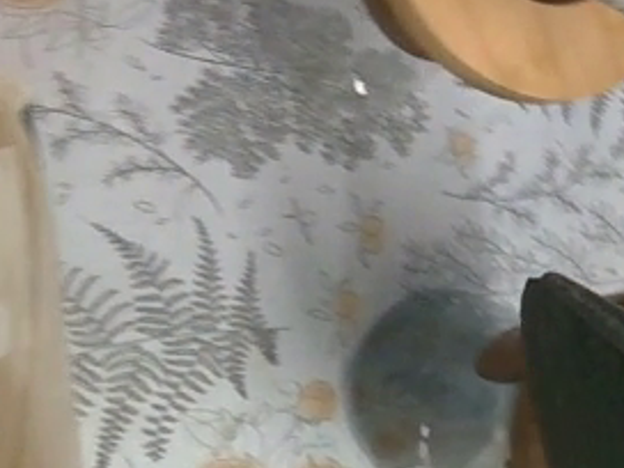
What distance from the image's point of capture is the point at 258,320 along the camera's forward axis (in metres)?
0.42

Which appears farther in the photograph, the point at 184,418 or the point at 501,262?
the point at 501,262

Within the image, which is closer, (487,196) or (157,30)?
(157,30)

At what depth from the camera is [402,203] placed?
0.45 meters

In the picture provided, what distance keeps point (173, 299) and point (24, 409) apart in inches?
5.66

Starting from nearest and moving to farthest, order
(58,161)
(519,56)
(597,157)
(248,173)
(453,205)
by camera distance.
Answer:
(519,56) → (58,161) → (248,173) → (453,205) → (597,157)

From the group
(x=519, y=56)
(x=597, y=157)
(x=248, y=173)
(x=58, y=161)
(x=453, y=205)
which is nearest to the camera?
(x=519, y=56)

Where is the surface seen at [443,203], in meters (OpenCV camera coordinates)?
(0.060, -0.015, 0.460)

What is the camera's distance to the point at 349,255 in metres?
0.44

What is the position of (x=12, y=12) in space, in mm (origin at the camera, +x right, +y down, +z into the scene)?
(-119, -88, 380)

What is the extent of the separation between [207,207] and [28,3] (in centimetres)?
11.0

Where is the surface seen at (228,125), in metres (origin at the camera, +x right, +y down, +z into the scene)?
(-0.036, -0.047, 0.417)

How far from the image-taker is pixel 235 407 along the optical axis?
0.42 meters

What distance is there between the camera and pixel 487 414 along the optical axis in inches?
18.33

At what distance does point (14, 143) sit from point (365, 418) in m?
0.24

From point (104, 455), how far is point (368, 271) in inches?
5.43

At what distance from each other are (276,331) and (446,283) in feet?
0.28

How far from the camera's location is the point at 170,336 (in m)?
0.41

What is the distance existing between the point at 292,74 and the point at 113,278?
0.12 m

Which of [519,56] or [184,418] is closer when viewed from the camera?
[519,56]

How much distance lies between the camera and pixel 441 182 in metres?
0.46

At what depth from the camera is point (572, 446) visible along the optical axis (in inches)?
5.20

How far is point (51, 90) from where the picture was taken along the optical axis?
1.268 ft
